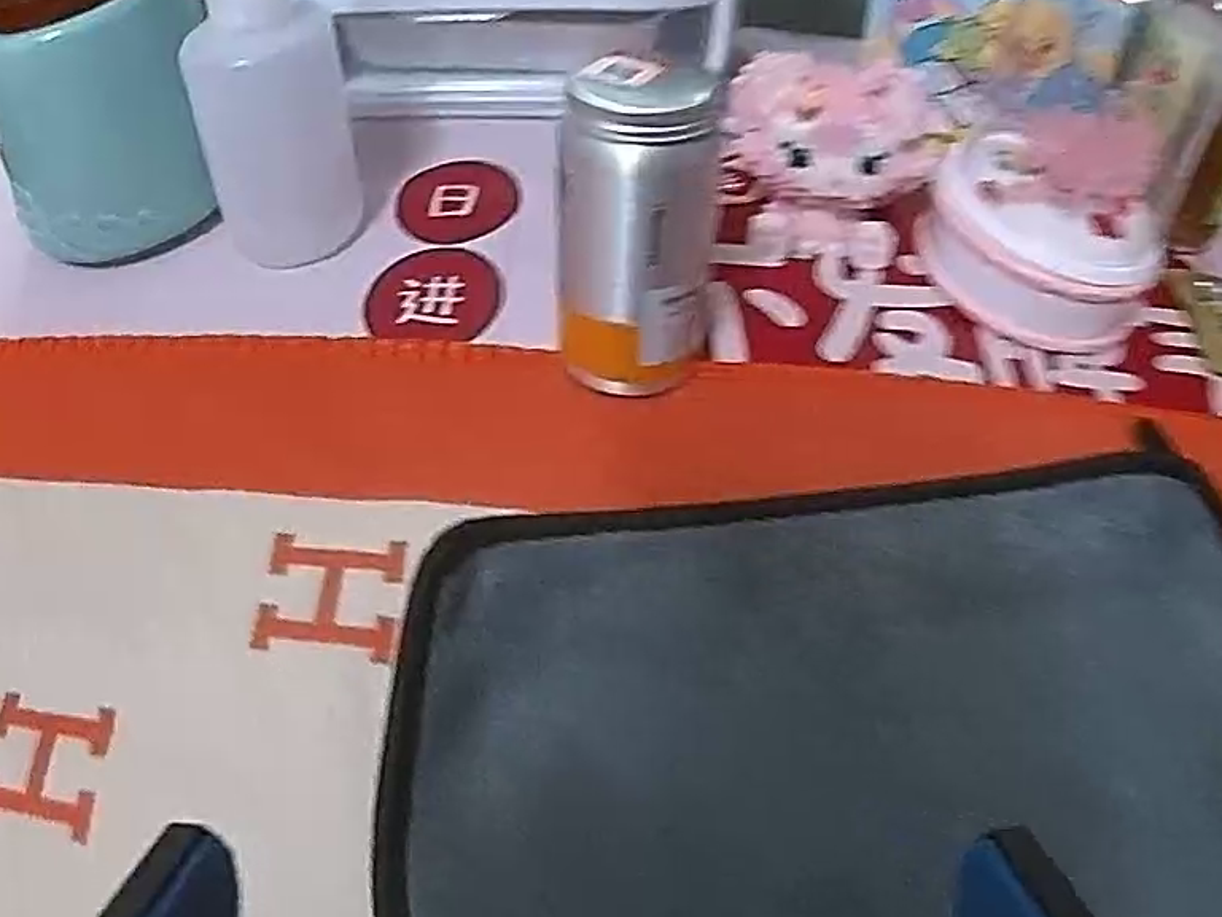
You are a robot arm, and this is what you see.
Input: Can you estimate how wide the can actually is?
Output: 4.9 cm
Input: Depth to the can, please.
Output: 29.0 cm
